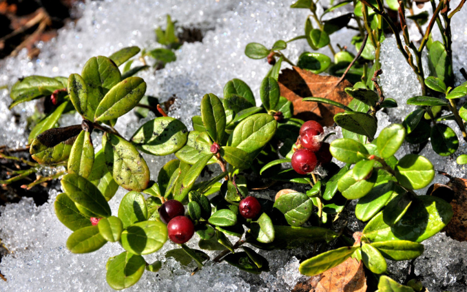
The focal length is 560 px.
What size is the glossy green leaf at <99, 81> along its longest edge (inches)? 0.7 in
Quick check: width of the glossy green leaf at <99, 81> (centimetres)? 1.1 cm
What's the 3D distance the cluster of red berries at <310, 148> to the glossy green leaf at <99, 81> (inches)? 2.6 in
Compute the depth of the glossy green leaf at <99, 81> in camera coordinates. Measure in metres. 0.170 m
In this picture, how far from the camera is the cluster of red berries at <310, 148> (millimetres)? 150 mm
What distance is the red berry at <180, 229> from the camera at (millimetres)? 144 mm
